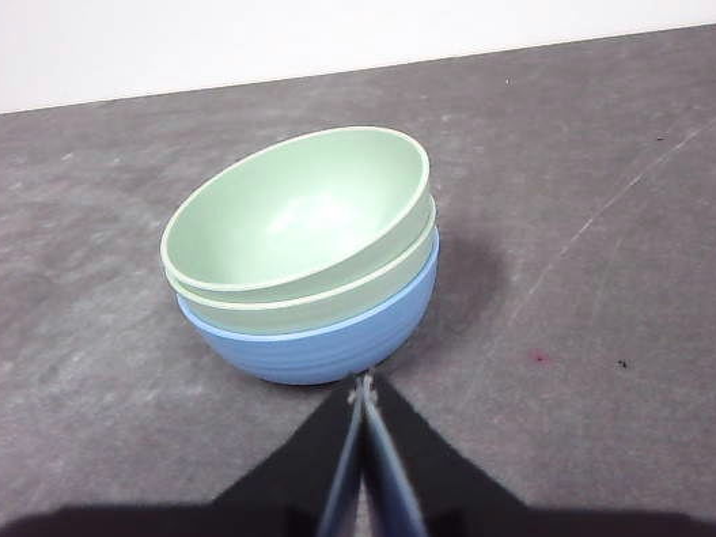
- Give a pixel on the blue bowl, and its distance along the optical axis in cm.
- [325, 340], 26.5 cm
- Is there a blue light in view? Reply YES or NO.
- NO.
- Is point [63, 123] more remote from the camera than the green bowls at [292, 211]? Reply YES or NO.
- YES.
